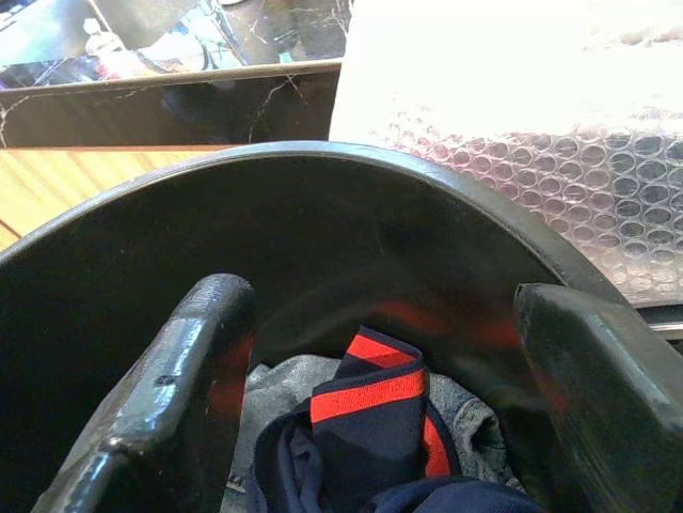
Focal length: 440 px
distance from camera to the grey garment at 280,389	27 cm
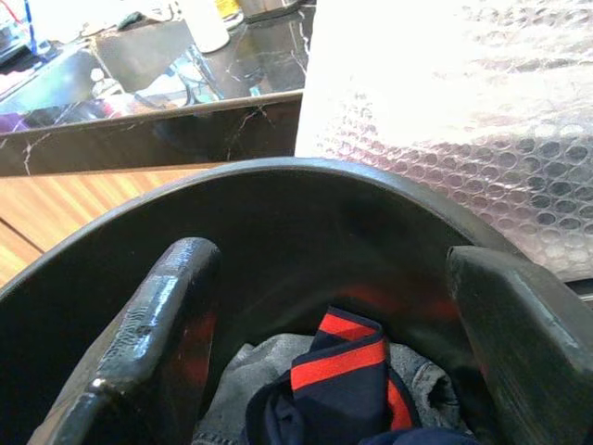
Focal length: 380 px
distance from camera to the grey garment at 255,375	27 cm
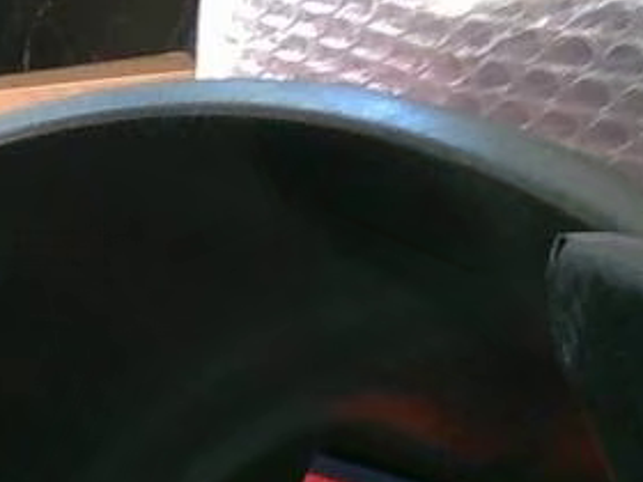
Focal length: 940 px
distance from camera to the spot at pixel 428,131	15 cm
